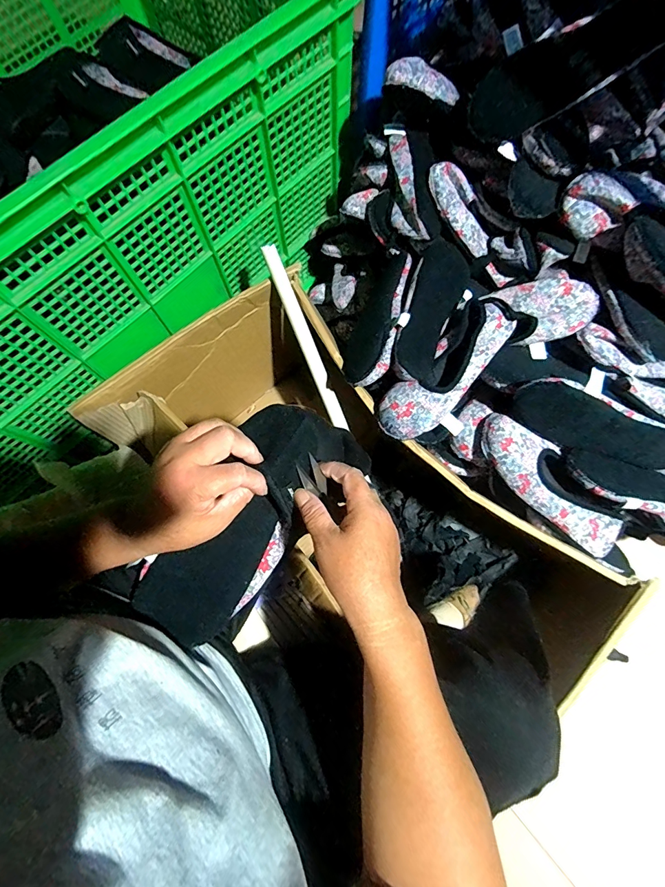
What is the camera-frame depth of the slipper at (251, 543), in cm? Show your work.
Edges: (327, 423), (159, 629)
Physical size across the view ≈ 25.1 cm
Size in the image = √((327 − 159)² + (629 − 423)²) = 266 px
Focal length ≈ 410 px
Depth = focal length × physical size ÷ size in the image = 410 × 25.1 ÷ 266 = 38.7 cm
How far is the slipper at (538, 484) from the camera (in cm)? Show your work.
Edges: (482, 425), (617, 540)
Physical size across the view ≈ 26.7 cm
Size in the image = √((617 − 482)² + (540 − 425)²) = 177 px
Depth = focal length × physical size ÷ size in the image = 410 × 26.7 ÷ 177 = 61.8 cm
